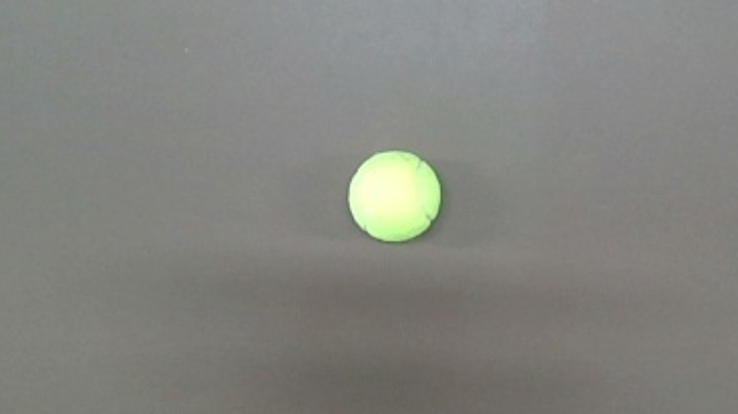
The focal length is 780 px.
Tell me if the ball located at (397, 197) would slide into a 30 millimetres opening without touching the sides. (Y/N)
N
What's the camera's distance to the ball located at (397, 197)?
55.0 centimetres
